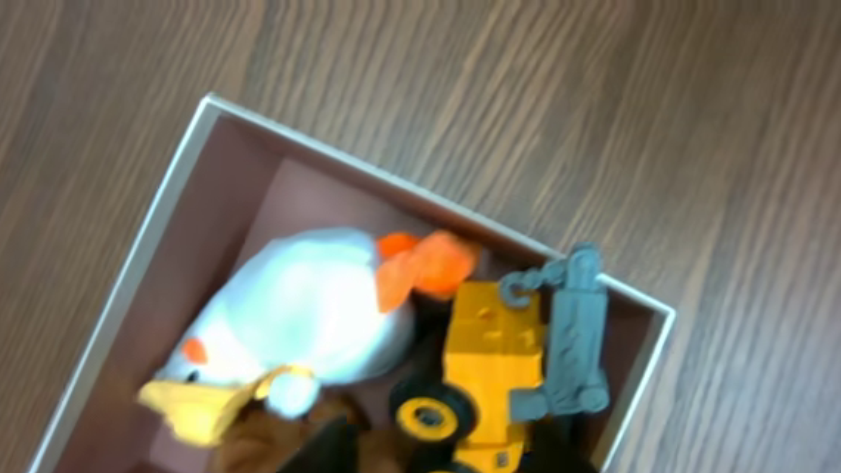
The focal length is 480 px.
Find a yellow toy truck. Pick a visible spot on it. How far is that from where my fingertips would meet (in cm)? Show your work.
Where the fingertips would meet: pixel (438, 435), depth ~ 9.5 cm
Yellow toy truck: pixel (465, 413), depth ~ 16.9 cm
Forward = object depth - fingertip depth = 16.9 - 9.5 = 7.4 cm
Right of the fingertips ~ 0.9 cm
Down from the fingertips ~ 1.8 cm
Total distance = sqrt(forward**2 + right**2 + down**2) = sqrt(7.4**2 + 0.9**2 + 1.8**2) = 7.7 cm
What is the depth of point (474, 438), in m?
0.175
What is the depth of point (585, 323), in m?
0.157
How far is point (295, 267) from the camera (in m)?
0.200
